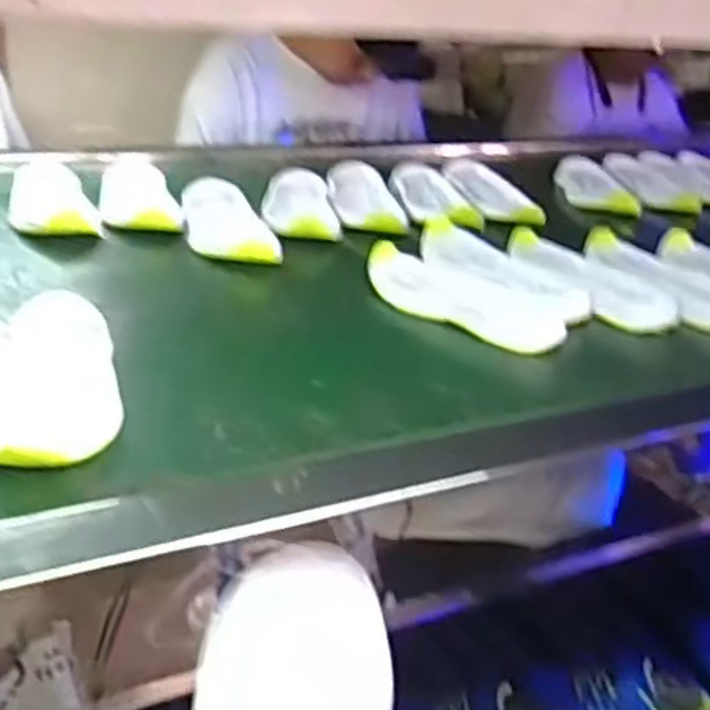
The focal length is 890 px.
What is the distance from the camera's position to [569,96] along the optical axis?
214.0cm

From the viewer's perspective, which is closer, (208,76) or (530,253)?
(530,253)

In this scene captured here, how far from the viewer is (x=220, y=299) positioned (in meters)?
0.67

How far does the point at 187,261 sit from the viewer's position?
0.73 meters

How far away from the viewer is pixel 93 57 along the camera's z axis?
175.0 centimetres

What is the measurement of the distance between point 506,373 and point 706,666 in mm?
476

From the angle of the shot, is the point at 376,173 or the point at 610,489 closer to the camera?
the point at 376,173

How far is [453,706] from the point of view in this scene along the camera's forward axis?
76.3cm

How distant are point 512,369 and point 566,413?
0.08 meters

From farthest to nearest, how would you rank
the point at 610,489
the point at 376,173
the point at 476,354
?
the point at 610,489 → the point at 376,173 → the point at 476,354

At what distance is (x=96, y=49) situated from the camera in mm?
1745

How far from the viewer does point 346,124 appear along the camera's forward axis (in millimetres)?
1816

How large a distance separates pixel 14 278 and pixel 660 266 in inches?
22.36

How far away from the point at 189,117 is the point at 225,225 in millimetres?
998

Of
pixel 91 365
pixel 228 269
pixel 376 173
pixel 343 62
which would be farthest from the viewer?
pixel 343 62

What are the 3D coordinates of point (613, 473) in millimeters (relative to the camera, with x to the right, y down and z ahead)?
(378, 173, 1333)

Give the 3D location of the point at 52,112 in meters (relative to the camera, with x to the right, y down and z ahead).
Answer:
(-0.628, -0.504, 1.794)

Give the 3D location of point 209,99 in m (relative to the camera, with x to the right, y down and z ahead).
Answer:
(-0.280, -0.493, 1.683)

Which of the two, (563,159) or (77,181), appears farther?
(563,159)

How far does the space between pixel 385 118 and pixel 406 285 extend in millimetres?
1210

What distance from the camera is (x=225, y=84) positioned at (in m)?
1.67

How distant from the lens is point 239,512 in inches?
16.10

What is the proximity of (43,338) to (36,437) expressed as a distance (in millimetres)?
95
